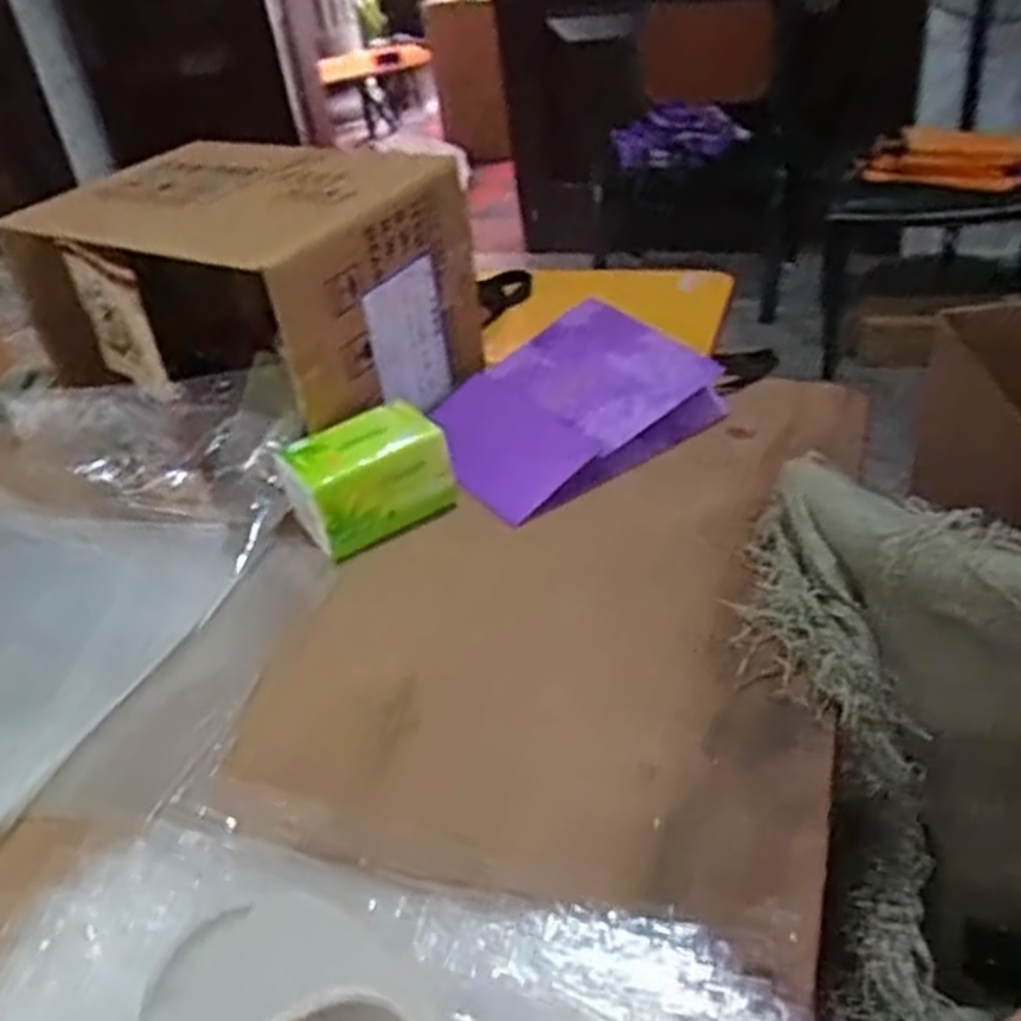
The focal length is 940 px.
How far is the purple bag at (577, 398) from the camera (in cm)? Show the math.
Endpoints: (458, 483), (702, 354)
Real size ≈ 28.4 cm
Apparent size = √((702 − 458)² + (483 − 354)²) = 276 px
Distance = focal length × real size / apparent size = 940 × 28.4 / 276 = 96.7 cm
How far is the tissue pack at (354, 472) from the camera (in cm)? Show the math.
Endpoints: (294, 513), (445, 439)
Real size ≈ 15.5 cm
Apparent size = √((445 − 294)² + (513 − 439)²) = 168 px
Distance = focal length × real size / apparent size = 940 × 15.5 / 168 = 86.7 cm
